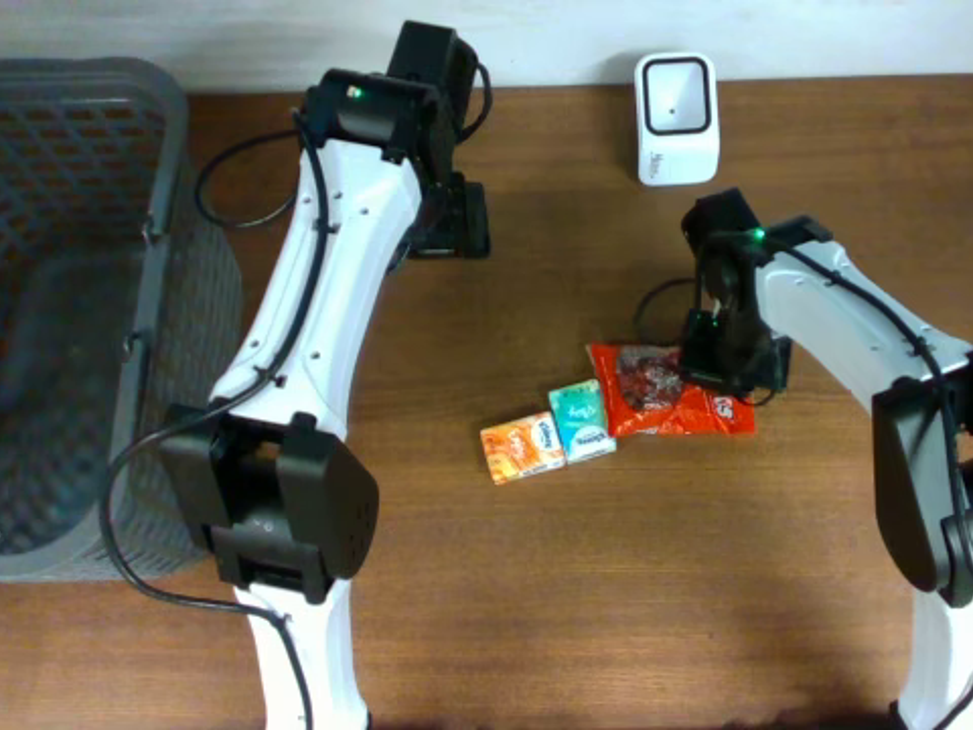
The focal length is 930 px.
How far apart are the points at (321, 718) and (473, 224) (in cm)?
39.7
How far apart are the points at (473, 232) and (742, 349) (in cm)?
25.2
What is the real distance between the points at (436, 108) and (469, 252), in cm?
20.4
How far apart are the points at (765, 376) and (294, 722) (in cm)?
48.1
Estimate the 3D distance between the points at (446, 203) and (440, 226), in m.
0.020
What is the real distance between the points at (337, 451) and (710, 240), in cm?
40.6
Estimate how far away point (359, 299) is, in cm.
53.9
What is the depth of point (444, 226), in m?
0.749
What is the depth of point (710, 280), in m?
0.723
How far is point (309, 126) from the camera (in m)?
0.559
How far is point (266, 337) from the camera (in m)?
0.508
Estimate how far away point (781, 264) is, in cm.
65.5
